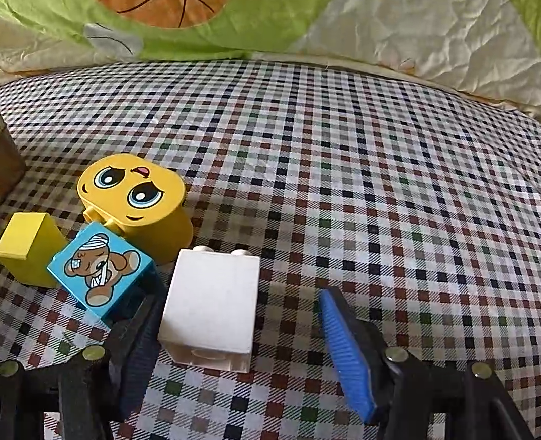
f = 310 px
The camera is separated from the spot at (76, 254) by 4.2 in.
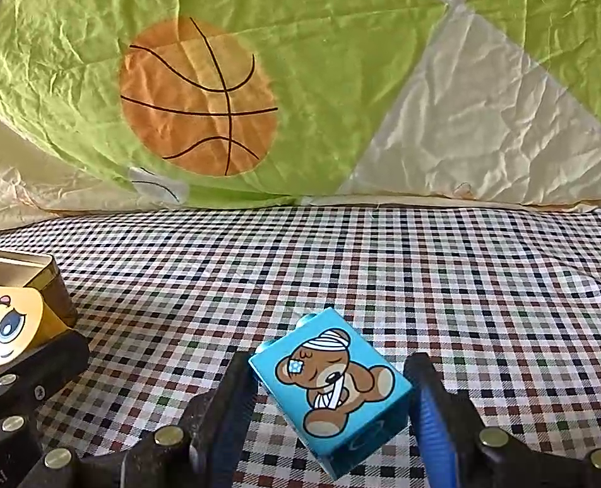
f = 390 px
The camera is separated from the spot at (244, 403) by 3.8 in.
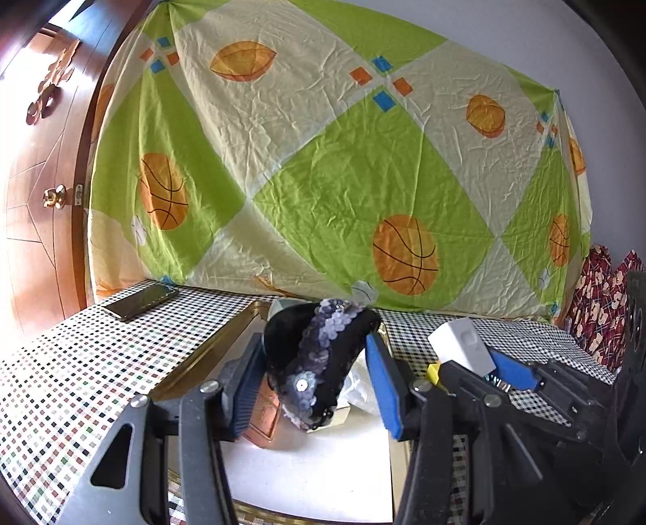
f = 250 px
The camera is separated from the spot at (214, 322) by 14.6 in.
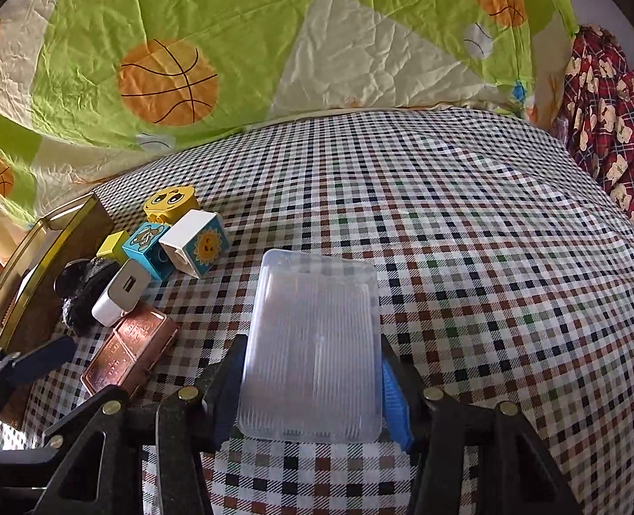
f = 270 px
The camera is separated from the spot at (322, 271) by 4.5 in.
